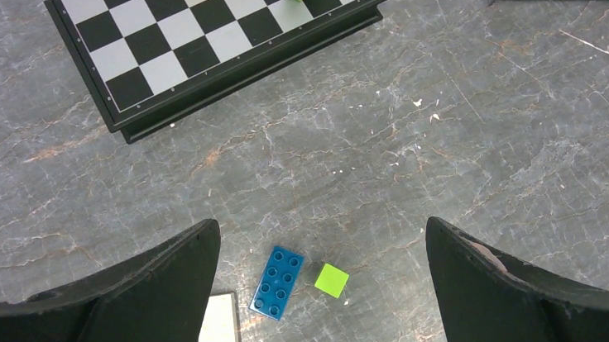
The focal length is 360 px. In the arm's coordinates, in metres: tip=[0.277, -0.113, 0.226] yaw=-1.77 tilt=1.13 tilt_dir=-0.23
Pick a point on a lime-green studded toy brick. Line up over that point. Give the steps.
Lime-green studded toy brick: pixel (331, 282)
Where the gripper would land: (311, 254)
Error right in the picture ≈ 0.018 m
Error up in the picture ≈ -0.027 m
Picture right, in the arm's axes = (cos(yaw), sin(yaw)) = (cos(-1.77), sin(-1.77)) = (-0.198, -0.980)
Picture up, in the arm's axes = (-sin(yaw), cos(yaw)) = (0.980, -0.198)
Move = error right · picture right + error up · picture up = 0.018 · (-0.198, -0.980) + (-0.027) · (0.980, -0.198) = (-0.030, -0.012) m
Goal = tip + move = (0.277, -0.113) + (-0.030, -0.012) = (0.247, -0.125) m
Length of the move = √((-0.030)² + (-0.012)²) = 0.032 m
Lined up before moving (within 0.02 m)? 0.032 ≥ 0.02, so no
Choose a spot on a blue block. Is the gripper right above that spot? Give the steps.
Blue block: pixel (285, 263)
Where the gripper would land: (311, 254)
Error right in the picture ≈ -0.026 m
Error up in the picture ≈ -0.009 m
Picture right, in the arm's axes = (cos(yaw), sin(yaw)) = (cos(-1.77), sin(-1.77)) = (-0.198, -0.980)
Picture up, in the arm's axes = (-sin(yaw), cos(yaw)) = (0.980, -0.198)
Move = error right · picture right + error up · picture up = -0.026 · (-0.198, -0.980) + (-0.009) · (0.980, -0.198) = (-0.004, 0.027) m
Goal = tip + move = (0.277, -0.113) + (-0.004, 0.027) = (0.273, -0.086) m
Length of the move = √((-0.004)² + 0.027²) = 0.027 m
Lined up (within 0.02 m)? 0.027 ≥ 0.02, so no
